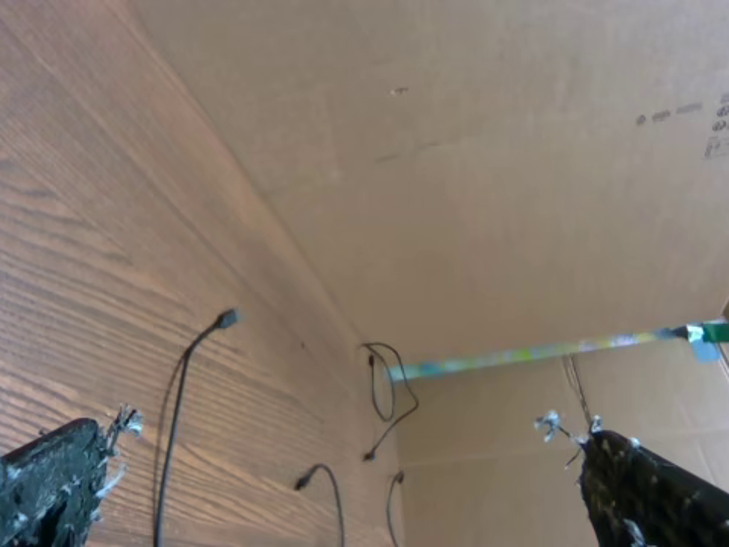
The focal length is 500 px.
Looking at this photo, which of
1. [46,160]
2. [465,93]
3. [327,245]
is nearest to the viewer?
[46,160]

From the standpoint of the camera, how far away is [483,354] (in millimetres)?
1221

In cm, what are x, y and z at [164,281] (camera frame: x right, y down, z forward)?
(-17.8, 0.7, 43.4)

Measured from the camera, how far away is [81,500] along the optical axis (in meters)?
0.086

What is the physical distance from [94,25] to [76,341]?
0.903ft

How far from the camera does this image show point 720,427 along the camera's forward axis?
3.405 feet

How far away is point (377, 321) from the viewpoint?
1.052 meters

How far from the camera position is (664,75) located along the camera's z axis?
593 mm

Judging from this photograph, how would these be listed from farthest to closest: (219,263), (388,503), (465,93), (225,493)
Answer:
(388,503) → (465,93) → (219,263) → (225,493)

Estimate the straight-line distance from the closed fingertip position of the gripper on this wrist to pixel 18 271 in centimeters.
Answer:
28.6

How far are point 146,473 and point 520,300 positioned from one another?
81.3cm

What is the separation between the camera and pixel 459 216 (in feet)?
2.575

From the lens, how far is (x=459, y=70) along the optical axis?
57.1 centimetres

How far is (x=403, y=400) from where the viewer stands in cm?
126.8

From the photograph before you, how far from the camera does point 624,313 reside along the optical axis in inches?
42.46

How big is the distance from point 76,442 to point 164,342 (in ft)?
1.162

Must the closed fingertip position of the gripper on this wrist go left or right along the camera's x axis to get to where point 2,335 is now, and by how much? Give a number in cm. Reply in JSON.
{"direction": "left", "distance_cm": 20.2}

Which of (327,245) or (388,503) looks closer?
(327,245)

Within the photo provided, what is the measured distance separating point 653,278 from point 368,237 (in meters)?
0.577

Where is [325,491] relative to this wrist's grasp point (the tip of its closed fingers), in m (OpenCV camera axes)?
(-0.051, 0.275, 0.600)

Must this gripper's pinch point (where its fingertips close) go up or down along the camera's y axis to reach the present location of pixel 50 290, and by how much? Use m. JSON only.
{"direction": "up", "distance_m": 0.023}

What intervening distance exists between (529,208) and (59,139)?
64.4 cm

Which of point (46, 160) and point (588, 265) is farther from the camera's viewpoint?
point (588, 265)

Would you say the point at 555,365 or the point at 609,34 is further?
the point at 555,365

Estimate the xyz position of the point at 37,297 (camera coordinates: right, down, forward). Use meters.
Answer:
(-0.205, 0.015, 0.300)

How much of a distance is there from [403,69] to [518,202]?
305 mm

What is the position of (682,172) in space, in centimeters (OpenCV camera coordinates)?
(46.4, -14.7, 72.9)
